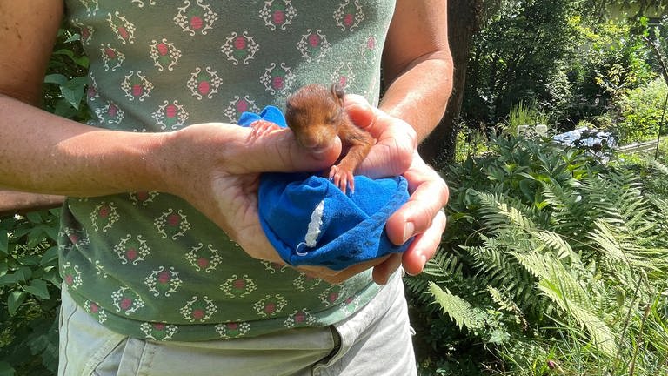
Question: Quick one: depth of the blue towel? Measure in millimetres.
Answer: 549 mm

